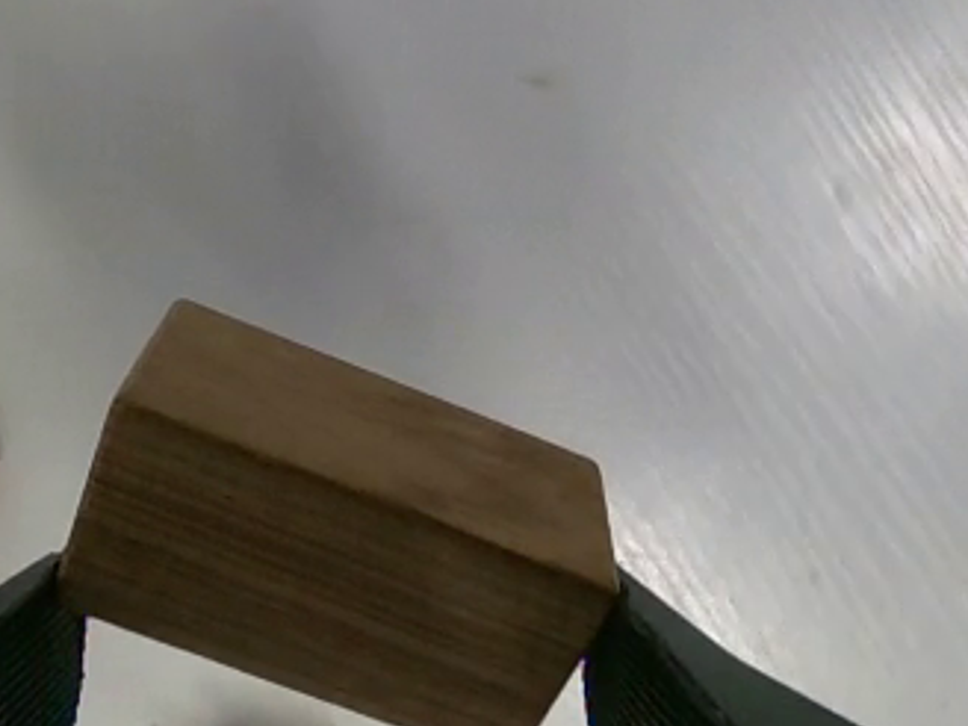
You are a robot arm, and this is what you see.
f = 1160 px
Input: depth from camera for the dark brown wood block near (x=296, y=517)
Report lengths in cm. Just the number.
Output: 12.8
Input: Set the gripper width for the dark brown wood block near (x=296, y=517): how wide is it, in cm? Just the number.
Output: 3.8
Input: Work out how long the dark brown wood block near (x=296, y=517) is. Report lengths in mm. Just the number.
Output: 59
